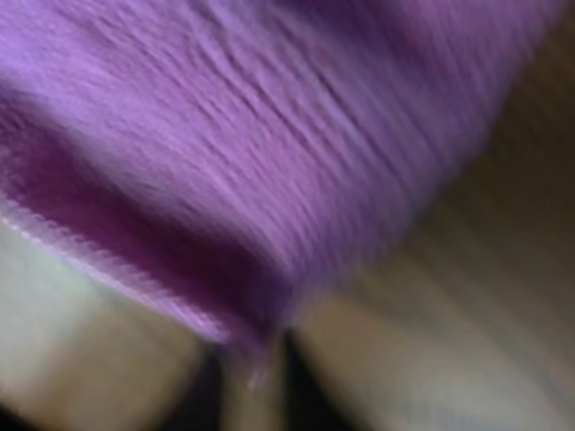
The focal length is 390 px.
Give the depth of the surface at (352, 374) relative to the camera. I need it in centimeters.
14.8 cm
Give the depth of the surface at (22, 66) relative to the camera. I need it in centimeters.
9.9 cm
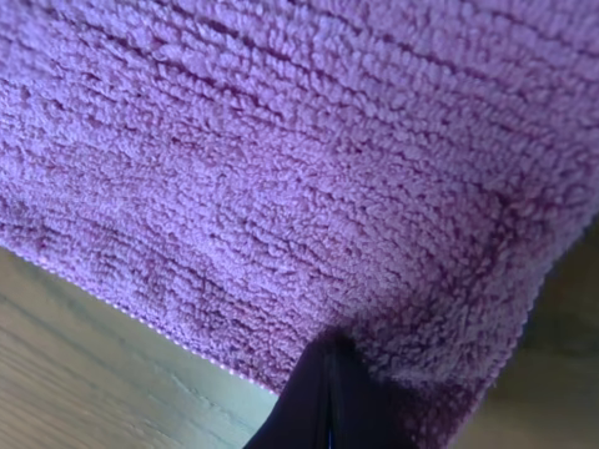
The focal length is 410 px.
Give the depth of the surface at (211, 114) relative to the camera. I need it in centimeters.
7.8 cm
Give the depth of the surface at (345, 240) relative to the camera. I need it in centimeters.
8.0 cm
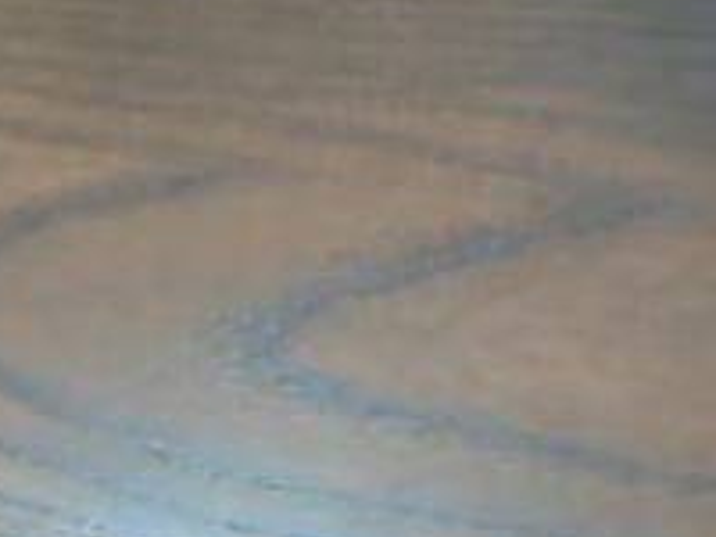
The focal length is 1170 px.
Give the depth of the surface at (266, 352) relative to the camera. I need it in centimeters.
30.1 cm
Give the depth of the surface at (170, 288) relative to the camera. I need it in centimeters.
31.1 cm
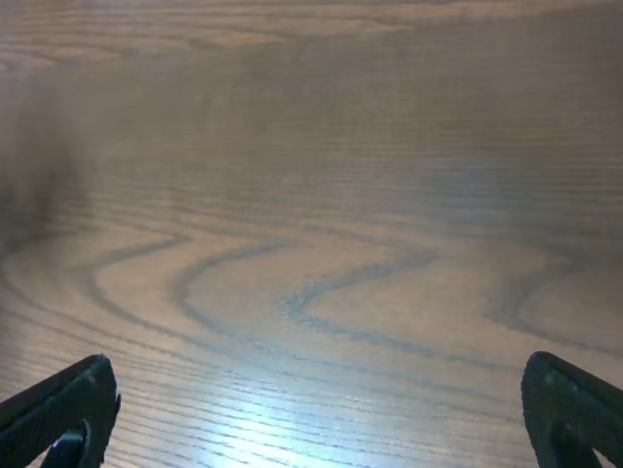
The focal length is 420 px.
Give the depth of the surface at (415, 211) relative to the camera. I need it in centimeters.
29.1 cm
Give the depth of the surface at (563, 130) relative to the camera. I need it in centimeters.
27.5 cm
